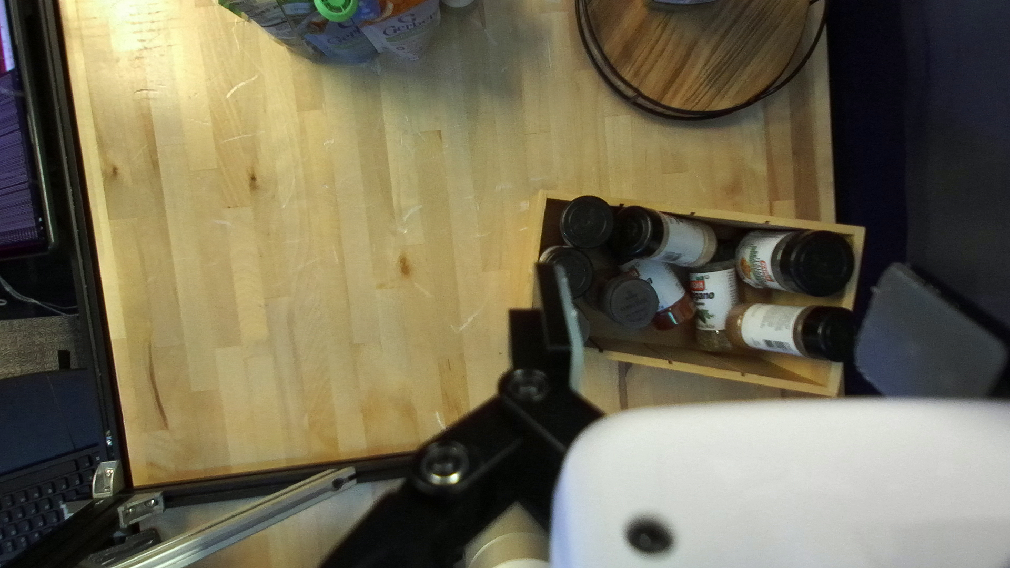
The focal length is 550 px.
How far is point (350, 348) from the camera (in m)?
0.58
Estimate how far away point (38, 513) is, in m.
0.74
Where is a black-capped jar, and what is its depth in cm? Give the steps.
Pixel: (794, 261)
Edges: (737, 263), (854, 263)
Apparent span = 854 - 737 = 117 px
Physical span ≈ 10.0 cm
Depth = focal length × physical span / apparent span = 550 × 10.0 / 117 = 47.0 cm
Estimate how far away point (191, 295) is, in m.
0.56
